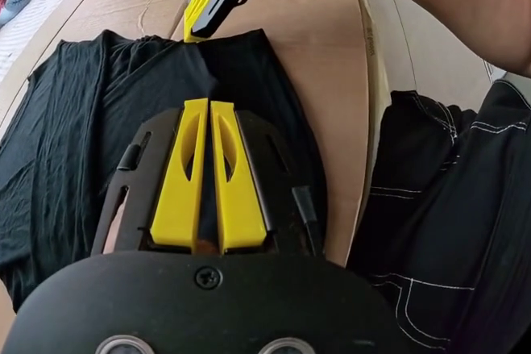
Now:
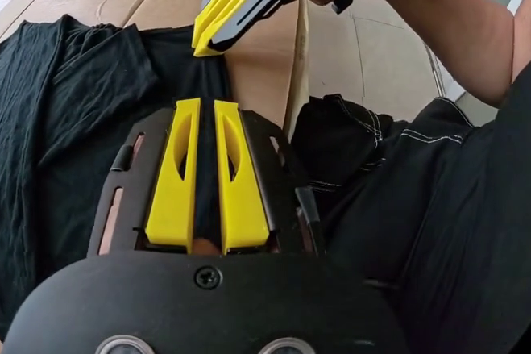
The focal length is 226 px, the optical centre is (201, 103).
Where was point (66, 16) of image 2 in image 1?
[106, 32]
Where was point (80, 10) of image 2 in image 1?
[120, 24]
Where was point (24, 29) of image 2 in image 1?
[63, 49]
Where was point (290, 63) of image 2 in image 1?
[363, 60]
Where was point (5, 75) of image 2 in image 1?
[48, 98]
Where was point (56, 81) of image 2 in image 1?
[107, 102]
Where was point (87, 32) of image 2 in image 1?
[132, 46]
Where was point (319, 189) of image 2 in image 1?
[402, 196]
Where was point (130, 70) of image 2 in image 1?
[189, 82]
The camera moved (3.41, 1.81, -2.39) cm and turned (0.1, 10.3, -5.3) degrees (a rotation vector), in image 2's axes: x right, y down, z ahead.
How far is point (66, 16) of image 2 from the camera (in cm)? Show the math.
Match in image 1: (106, 32)
Lens distortion: too large to triangulate
Depth: about 41.3 cm
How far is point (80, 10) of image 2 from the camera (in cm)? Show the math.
Match in image 1: (120, 24)
Lens distortion: too large to triangulate
Depth: about 45.8 cm
